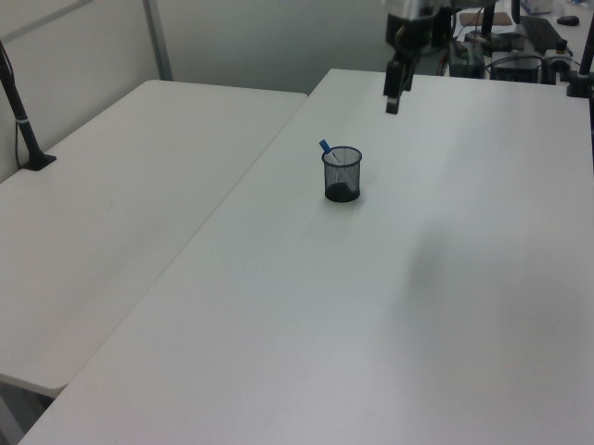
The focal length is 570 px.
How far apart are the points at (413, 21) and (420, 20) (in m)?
0.013
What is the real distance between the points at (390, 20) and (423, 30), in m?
0.057
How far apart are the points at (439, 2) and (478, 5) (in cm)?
12.1
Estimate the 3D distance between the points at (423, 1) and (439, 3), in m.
0.038
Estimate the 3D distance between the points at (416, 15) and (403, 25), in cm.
3.1
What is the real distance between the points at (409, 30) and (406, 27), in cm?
1.4
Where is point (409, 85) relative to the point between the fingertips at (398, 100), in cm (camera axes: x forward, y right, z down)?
2.0, 2.5, -3.2
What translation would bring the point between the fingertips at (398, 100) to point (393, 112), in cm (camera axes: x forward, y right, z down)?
-4.3, -1.7, 3.1
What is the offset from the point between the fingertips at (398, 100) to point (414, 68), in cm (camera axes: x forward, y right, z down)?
-1.2, 2.7, -5.7
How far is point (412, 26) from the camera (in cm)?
91.0
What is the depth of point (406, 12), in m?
0.892
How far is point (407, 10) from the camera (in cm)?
88.9
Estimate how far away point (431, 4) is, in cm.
88.5
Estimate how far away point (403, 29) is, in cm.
92.0
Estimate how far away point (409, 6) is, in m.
0.885
